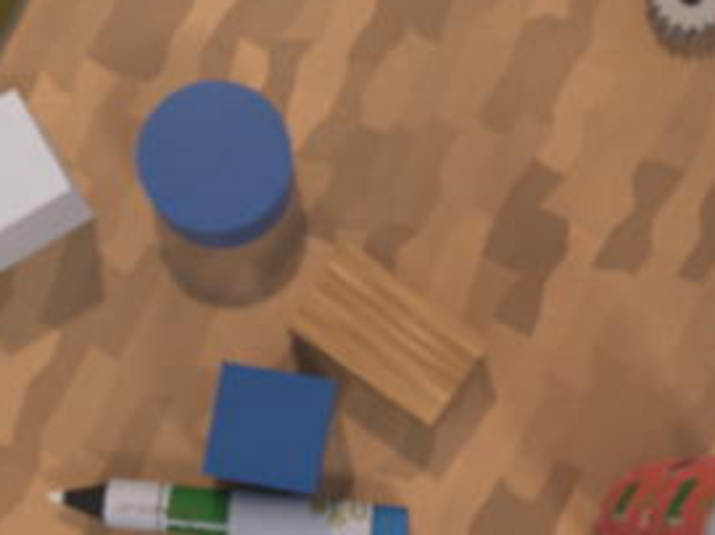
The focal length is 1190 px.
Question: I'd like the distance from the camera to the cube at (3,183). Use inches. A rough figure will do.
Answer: roughly 16 in

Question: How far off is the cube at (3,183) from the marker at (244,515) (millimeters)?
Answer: roughly 140 mm

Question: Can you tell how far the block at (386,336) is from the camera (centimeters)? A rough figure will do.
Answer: roughly 41 cm

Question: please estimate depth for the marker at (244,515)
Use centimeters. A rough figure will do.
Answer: roughly 40 cm

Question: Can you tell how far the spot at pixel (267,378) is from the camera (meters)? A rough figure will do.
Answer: roughly 0.39 m

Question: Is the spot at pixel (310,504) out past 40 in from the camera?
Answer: no

